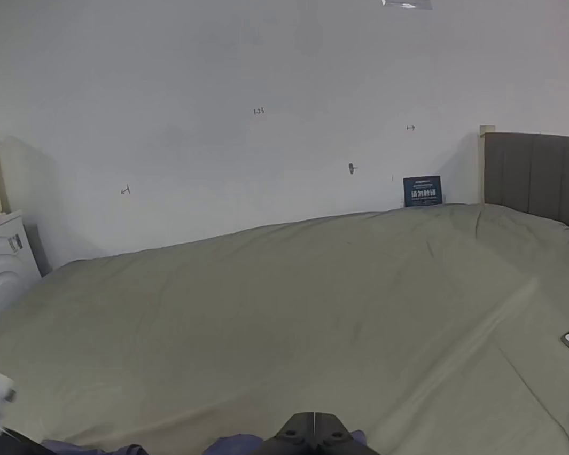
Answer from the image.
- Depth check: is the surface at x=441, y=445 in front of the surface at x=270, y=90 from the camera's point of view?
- yes
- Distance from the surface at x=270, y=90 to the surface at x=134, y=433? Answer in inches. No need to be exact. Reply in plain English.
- The surface at x=134, y=433 and the surface at x=270, y=90 are 46 inches apart.
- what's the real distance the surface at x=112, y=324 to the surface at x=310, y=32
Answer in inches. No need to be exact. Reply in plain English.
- The segment joining the surface at x=112, y=324 and the surface at x=310, y=32 has a length of 47 inches.
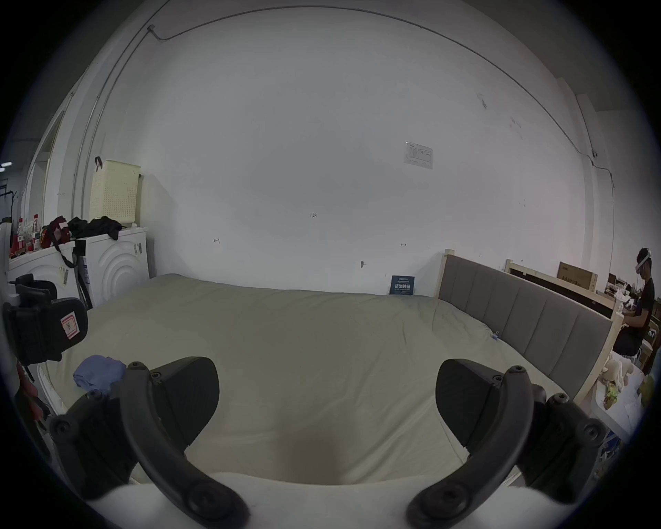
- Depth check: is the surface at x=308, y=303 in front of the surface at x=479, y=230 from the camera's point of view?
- yes
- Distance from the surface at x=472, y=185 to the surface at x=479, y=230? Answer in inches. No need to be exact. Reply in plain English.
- The surface at x=479, y=230 and the surface at x=472, y=185 are 14 inches apart.
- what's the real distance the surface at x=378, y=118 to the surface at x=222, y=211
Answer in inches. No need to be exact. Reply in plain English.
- The segment joining the surface at x=378, y=118 and the surface at x=222, y=211 has a length of 47 inches.
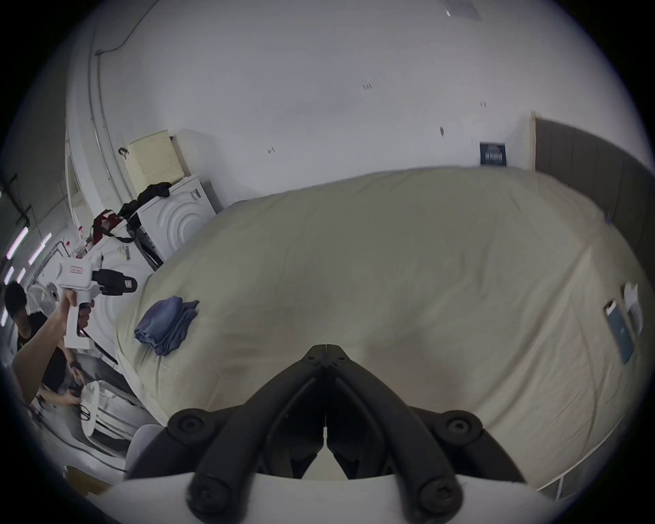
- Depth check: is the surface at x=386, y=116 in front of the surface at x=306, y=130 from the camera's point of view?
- yes
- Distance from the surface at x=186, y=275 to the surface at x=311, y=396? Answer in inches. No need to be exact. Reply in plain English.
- The surface at x=311, y=396 and the surface at x=186, y=275 are 28 inches apart.
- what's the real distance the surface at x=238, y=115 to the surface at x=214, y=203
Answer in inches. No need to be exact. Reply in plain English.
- The segment joining the surface at x=238, y=115 and the surface at x=214, y=203 has a length of 29 inches.
